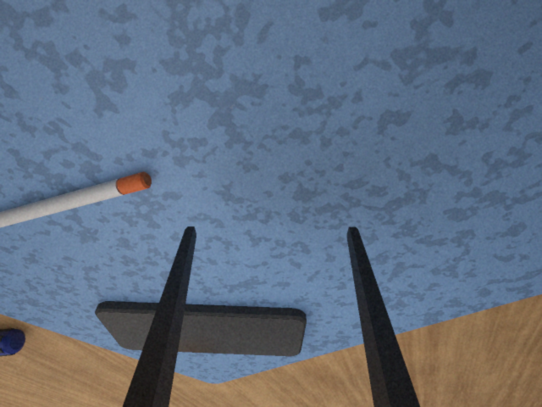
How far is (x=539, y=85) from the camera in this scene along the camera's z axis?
0.384ft

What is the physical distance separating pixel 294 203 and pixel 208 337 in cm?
15.6

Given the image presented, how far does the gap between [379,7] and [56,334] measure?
335 mm

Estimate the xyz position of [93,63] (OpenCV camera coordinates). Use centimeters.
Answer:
(-6.1, -4.8, 11.7)

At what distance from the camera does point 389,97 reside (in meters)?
0.122

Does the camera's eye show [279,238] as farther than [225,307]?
No

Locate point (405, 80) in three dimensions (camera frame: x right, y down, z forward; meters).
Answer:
(0.047, -0.043, 0.118)

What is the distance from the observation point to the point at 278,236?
0.598ft

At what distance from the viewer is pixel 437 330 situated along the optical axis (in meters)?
0.258

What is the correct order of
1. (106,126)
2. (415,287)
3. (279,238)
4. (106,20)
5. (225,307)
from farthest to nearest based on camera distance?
(225,307) → (415,287) → (279,238) → (106,126) → (106,20)

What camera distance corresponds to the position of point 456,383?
345 mm

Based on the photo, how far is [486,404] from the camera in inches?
15.54

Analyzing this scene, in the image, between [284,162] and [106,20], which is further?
[284,162]

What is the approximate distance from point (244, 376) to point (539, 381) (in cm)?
29.1

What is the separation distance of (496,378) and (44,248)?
0.403 metres

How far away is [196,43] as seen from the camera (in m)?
0.111

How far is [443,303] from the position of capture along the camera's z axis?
228 mm
